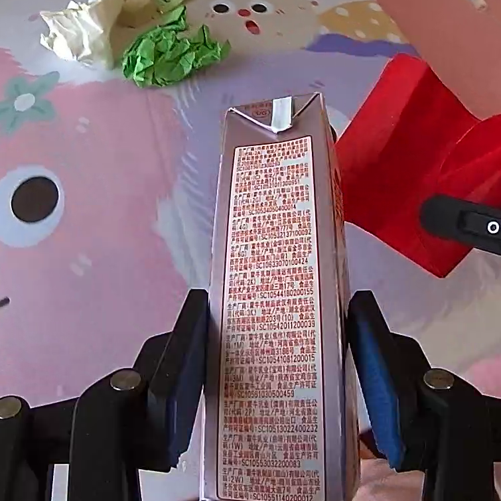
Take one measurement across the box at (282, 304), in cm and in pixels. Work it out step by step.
True size ≈ 3.6 cm
Opposite edges: (209, 301), (346, 307)
Size in pixels = √((346 - 209)² + (307 - 301)²) = 137 px
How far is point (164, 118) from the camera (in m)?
0.31
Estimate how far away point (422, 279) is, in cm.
30.2
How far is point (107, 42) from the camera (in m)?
0.31
